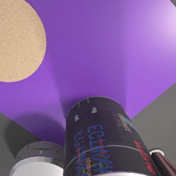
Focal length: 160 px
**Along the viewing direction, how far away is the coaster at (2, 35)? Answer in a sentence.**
From where the picture was taken, the coaster at (2, 35) is about 6.0 in away.

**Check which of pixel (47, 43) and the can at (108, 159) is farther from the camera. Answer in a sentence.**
In this photo, of pixel (47, 43) and the can at (108, 159), the more distant one is pixel (47, 43).

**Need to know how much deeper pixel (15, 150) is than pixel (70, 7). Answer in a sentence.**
Along the viewing axis, pixel (15, 150) lies beyond pixel (70, 7) by 2.4 in.

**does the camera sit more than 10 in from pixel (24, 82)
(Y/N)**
N

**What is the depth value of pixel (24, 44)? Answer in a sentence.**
Pixel (24, 44) lies at roughly 6.3 in from the camera.

